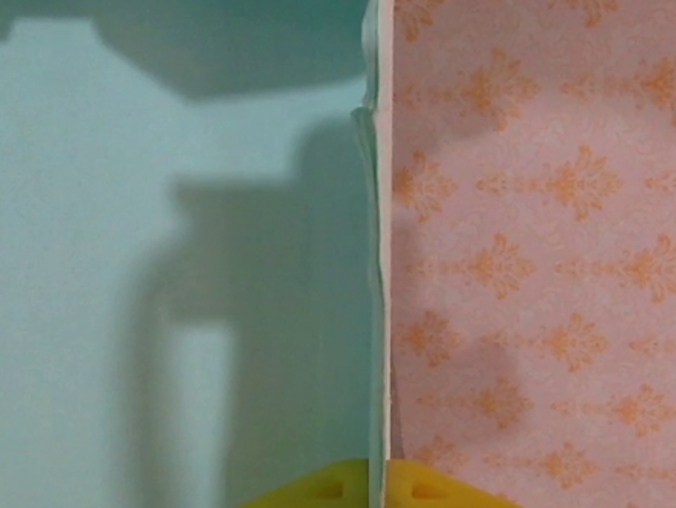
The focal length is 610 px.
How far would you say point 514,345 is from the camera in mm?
520

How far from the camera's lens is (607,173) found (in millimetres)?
435

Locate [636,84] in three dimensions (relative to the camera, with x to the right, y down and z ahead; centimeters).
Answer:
(20.7, -11.8, 40.4)

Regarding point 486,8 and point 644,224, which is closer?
point 486,8

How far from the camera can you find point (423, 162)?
47.1cm

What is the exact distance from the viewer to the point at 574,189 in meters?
0.45

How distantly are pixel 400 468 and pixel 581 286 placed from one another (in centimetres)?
43.7

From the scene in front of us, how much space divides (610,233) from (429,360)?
7.71 inches

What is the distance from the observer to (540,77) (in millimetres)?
420

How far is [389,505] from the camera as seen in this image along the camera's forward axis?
0.07 m

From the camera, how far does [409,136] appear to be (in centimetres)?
46.5

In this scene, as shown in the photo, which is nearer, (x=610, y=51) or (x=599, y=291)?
(x=610, y=51)

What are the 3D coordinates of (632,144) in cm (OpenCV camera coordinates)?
(21.2, -7.9, 42.1)

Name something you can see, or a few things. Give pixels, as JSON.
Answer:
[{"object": "paper box", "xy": [111, 283]}]

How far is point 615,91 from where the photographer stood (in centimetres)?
41.0

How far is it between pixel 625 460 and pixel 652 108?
12.86 inches

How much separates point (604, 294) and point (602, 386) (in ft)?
0.31

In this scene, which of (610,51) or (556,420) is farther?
(556,420)
